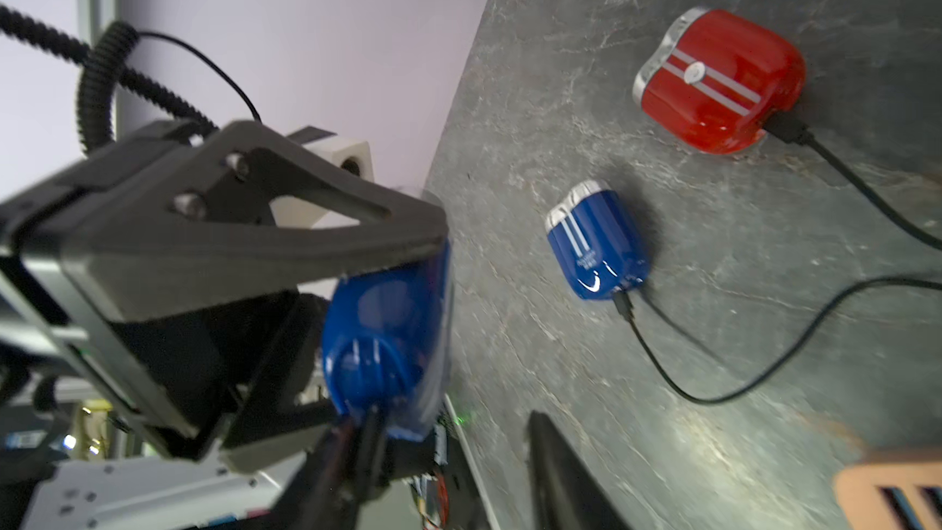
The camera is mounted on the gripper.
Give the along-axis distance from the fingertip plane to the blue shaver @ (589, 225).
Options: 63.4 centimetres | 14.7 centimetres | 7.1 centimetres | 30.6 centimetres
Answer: 14.7 centimetres
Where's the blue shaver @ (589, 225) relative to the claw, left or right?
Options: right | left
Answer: right
